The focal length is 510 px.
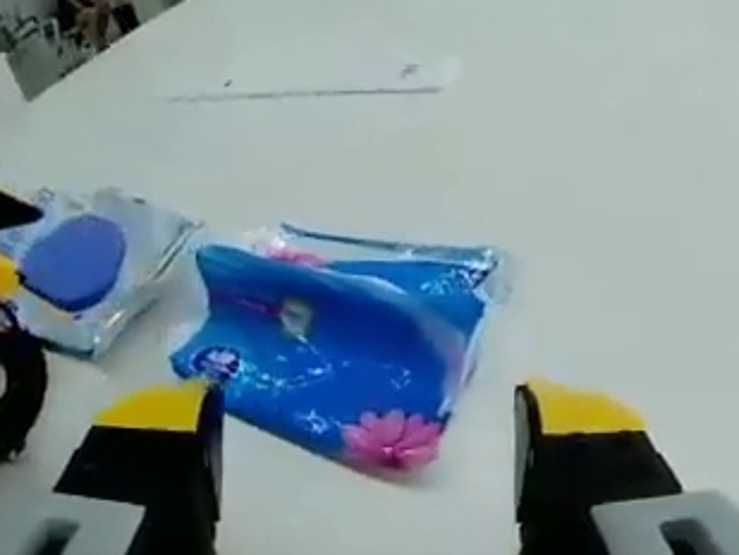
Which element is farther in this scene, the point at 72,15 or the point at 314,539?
the point at 72,15

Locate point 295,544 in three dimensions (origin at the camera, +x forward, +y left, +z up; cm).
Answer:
(16.5, 2.6, -9.9)

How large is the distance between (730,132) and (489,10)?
0.31 meters

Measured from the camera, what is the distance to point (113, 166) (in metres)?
0.41

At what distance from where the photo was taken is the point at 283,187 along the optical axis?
322mm

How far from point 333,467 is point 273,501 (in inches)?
1.05

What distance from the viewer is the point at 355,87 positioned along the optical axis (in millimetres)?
399

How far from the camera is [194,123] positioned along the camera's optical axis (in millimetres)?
432

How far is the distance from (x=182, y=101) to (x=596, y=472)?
521mm

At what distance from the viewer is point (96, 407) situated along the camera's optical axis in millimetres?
225

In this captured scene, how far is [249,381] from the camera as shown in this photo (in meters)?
0.21

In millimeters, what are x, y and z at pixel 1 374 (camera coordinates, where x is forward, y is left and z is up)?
(253, 228, -75)

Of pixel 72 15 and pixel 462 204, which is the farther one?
pixel 72 15

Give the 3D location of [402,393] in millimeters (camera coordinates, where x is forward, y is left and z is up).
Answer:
(189, -13, -45)

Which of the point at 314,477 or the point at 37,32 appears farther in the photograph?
the point at 37,32

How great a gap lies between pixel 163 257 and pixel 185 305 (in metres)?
0.04

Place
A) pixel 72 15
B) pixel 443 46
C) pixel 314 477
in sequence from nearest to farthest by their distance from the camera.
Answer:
pixel 314 477, pixel 443 46, pixel 72 15

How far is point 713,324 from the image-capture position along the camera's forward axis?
0.579ft

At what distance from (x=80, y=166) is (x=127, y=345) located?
0.925 ft

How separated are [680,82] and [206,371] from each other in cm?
35.4

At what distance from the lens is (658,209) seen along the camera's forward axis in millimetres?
226

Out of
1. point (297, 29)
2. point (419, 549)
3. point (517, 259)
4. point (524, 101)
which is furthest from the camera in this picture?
point (297, 29)

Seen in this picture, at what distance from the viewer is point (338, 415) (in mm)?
190
